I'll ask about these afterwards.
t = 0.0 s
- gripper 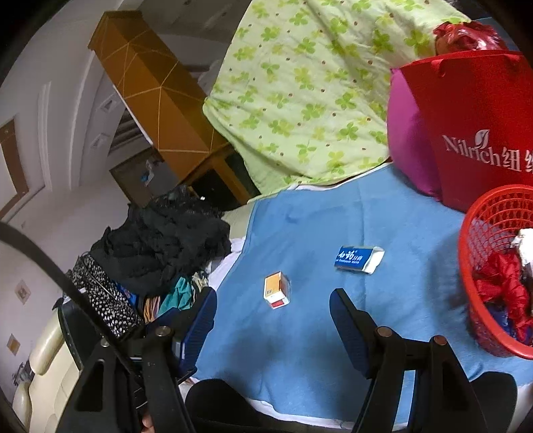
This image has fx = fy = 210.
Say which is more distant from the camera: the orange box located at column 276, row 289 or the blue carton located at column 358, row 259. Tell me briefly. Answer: the orange box
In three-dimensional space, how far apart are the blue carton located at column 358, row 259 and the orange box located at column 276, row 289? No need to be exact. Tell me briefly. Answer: Straight line: 197 millimeters.
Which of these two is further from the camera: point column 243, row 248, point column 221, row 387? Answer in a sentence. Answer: Point column 243, row 248 lies farther out.
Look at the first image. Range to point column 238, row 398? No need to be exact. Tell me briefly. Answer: About 326 millimeters.
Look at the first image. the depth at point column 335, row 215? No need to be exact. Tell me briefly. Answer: About 639 millimeters from the camera.
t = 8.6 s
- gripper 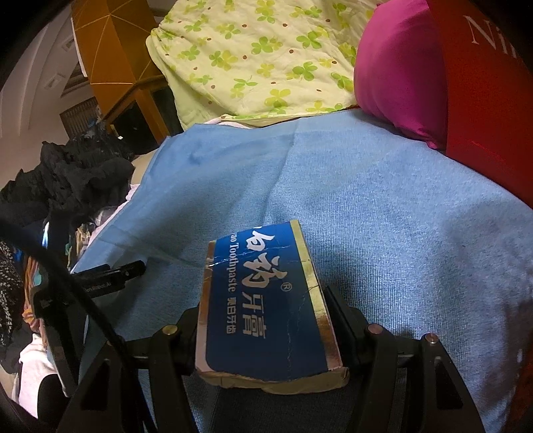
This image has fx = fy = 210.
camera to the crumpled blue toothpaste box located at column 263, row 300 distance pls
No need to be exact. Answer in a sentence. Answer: The crumpled blue toothpaste box located at column 263, row 300 sits about 89 millimeters away.
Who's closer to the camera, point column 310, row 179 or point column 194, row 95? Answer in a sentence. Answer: That's point column 310, row 179.
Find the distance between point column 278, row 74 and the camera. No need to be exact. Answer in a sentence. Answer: Its depth is about 632 millimeters.
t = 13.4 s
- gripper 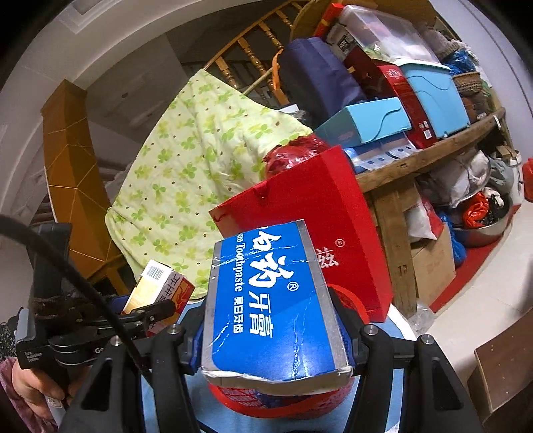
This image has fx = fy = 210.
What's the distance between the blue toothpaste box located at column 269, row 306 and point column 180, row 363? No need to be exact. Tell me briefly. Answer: Just about 47 millimeters.
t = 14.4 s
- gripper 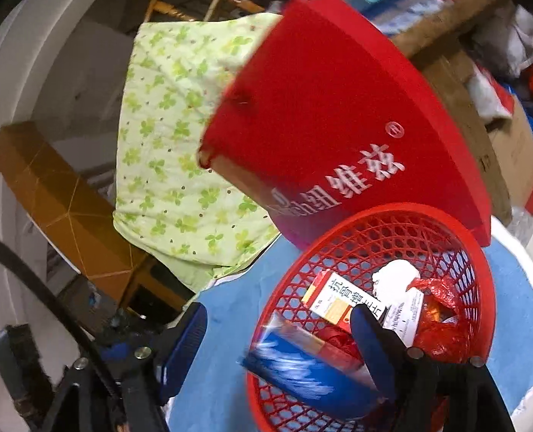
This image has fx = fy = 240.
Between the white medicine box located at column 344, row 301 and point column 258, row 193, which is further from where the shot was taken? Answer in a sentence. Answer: Point column 258, row 193 lies farther out.
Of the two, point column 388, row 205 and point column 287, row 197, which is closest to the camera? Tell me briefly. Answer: Closer: point column 388, row 205
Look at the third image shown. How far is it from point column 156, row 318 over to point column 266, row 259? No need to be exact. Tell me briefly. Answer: roughly 137 millimeters
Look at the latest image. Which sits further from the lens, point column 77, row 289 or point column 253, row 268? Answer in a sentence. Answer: Point column 77, row 289 sits farther back.
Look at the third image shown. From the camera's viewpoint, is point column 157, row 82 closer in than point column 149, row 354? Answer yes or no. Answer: no
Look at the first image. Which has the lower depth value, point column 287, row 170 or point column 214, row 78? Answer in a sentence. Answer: Point column 287, row 170 sits closer.
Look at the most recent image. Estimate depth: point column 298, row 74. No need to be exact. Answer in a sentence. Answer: That's 165 millimeters.
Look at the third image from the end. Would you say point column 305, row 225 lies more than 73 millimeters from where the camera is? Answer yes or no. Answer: yes
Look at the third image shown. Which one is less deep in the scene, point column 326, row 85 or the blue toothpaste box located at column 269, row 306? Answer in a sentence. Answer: The blue toothpaste box located at column 269, row 306 is closest.
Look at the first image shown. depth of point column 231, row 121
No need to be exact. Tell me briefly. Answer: 1161 millimeters, roughly.
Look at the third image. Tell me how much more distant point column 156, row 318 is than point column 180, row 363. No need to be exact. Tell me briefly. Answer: Just about 101 millimeters.
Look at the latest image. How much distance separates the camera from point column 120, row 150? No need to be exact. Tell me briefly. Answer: Estimated at 1195 millimeters.
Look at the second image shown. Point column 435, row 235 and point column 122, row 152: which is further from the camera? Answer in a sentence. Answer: That's point column 122, row 152.
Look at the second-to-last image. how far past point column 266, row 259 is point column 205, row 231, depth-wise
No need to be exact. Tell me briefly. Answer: Just about 1099 millimeters.
